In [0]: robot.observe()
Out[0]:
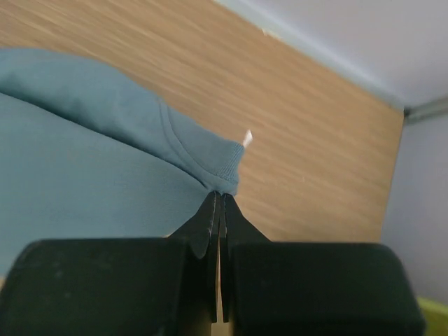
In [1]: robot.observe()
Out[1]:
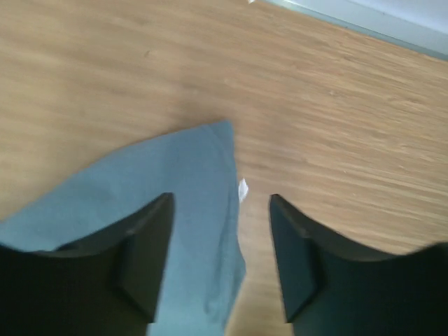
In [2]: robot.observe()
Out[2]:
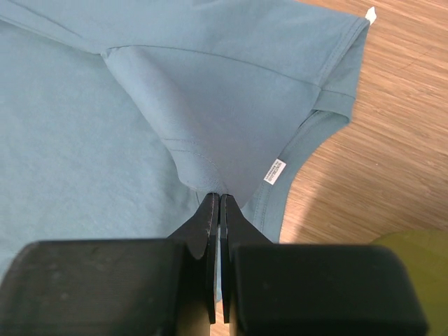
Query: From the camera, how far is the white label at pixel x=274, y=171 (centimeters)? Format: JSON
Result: {"estimate_cm": 27.5}
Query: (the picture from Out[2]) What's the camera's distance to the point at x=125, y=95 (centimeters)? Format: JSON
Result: {"estimate_cm": 30.0}
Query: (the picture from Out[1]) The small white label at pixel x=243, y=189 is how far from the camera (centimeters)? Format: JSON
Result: {"estimate_cm": 27.8}
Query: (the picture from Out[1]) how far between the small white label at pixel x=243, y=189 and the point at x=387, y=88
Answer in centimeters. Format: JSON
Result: {"estimate_cm": 19.0}
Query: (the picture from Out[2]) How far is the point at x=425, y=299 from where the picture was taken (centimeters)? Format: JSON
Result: {"estimate_cm": 15.3}
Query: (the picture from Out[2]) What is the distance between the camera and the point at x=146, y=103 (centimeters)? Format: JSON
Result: {"estimate_cm": 21.3}
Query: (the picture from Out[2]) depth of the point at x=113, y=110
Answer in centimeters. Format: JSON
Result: {"estimate_cm": 30.1}
